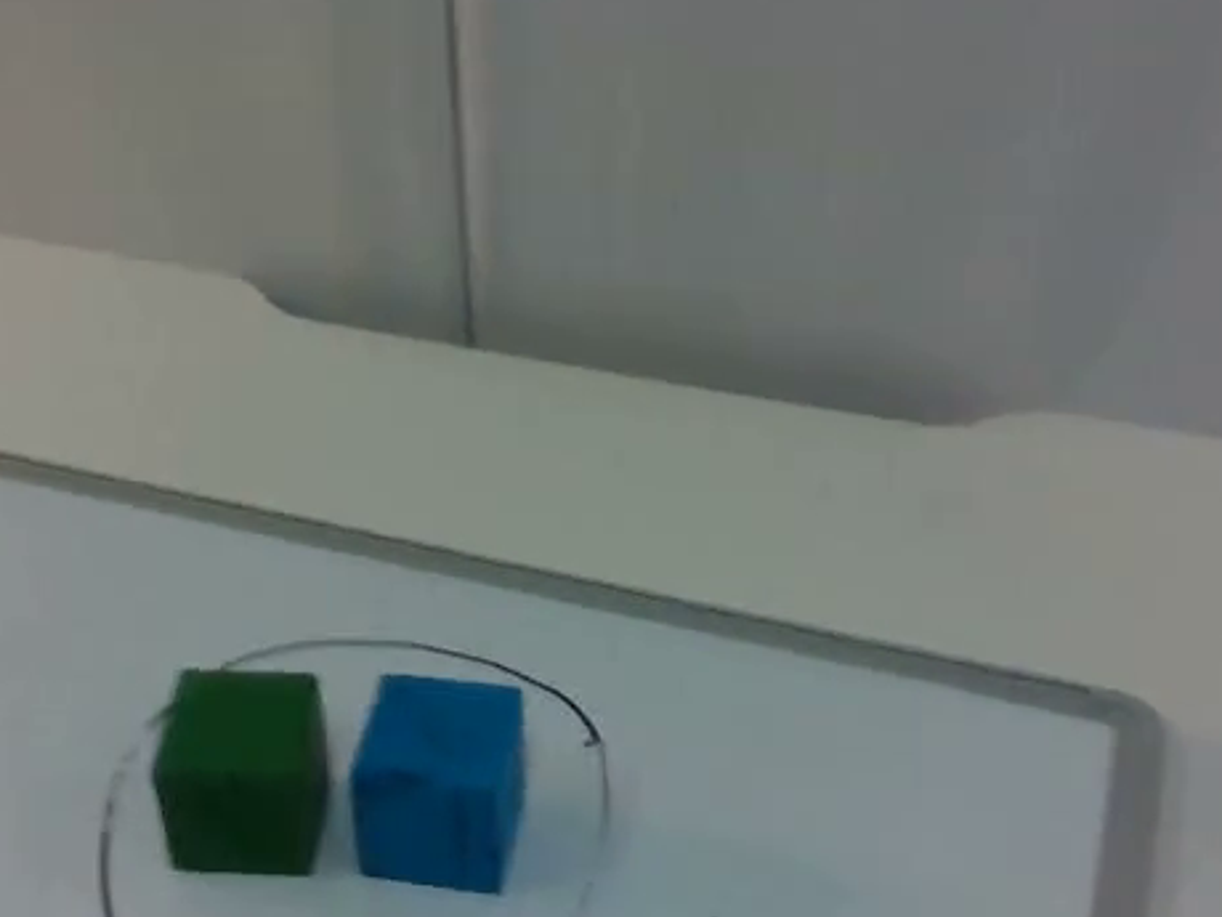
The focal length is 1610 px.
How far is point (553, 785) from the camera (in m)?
0.571
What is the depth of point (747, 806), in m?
0.560
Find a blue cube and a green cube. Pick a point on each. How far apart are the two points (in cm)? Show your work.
Blue cube: at (439, 766), depth ≈ 50.6 cm
Green cube: at (237, 766), depth ≈ 51.0 cm
Difference across the image ≈ 6.4 cm
Depth difference = 51.0 - 50.6 = 0.4 cm
Straight-line distance = √(difference across the image² + depth difference²) = √(6.4² + 0.4²) = 6.4 cm
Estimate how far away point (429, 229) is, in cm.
81.8
